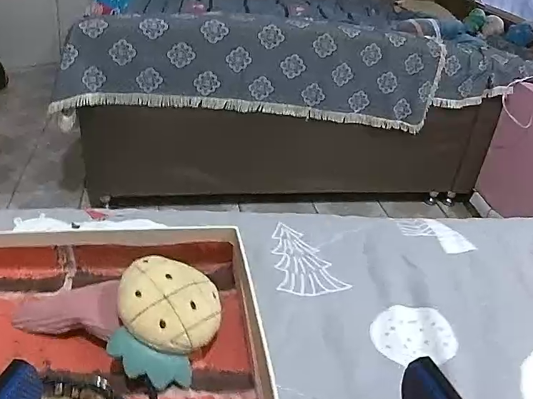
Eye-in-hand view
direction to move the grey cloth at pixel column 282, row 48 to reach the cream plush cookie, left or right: left
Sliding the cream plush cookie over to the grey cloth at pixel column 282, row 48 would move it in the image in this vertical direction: up.
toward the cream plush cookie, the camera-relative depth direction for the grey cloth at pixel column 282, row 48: closer
